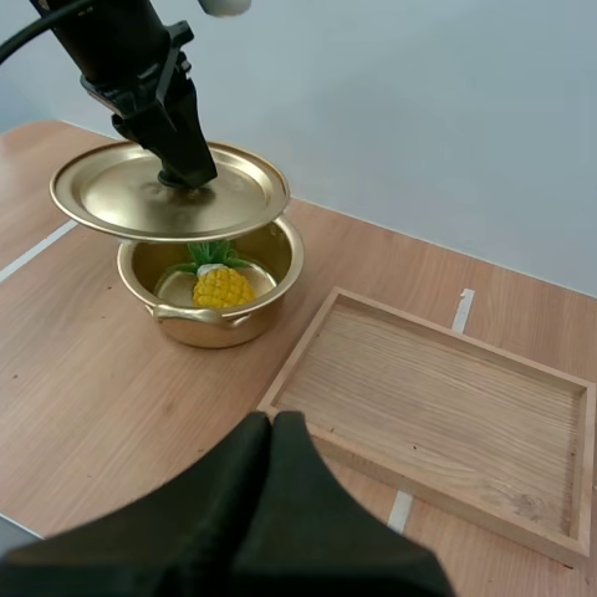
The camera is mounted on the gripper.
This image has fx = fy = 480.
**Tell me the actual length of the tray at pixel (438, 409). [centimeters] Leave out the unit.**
26.0

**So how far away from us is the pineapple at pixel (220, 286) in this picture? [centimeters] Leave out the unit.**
43.0

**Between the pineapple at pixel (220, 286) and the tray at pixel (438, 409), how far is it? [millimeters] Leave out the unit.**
219

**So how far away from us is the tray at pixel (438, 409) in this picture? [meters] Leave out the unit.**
0.417

